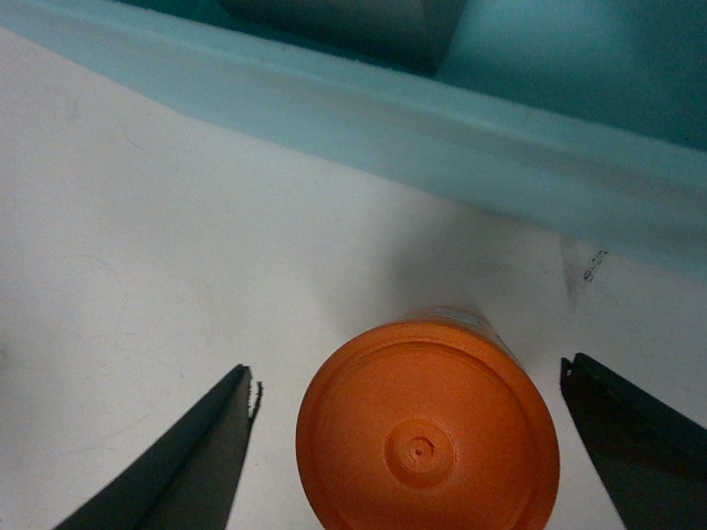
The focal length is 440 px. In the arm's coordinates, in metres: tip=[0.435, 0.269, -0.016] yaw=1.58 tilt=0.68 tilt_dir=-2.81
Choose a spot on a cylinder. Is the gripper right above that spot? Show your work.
Cylinder: at (425, 442)
Going straight down, the gripper lands at: (389, 368)
Error right in the image ≈ 0.010 m
Error up in the image ≈ -0.010 m
Image right, in the arm's axes = (cos(yaw), sin(yaw)) = (cos(1.58), sin(1.58)) = (-0.009, 1.000)
Image up, in the arm's axes = (-sin(yaw), cos(yaw)) = (-1.000, -0.009)
Move = error right × image right + error up × image up = 0.010 × (-0.009, 1.000) + (-0.010) × (-1.000, -0.009) = (0.010, 0.010) m
Target = tip + move = (0.435, 0.269) + (0.010, 0.010) = (0.445, 0.279) m
Distance to move = √(0.010² + 0.010²) = 0.014 m
Lined up (within 0.02 m)? 0.014 < 0.02, so yes
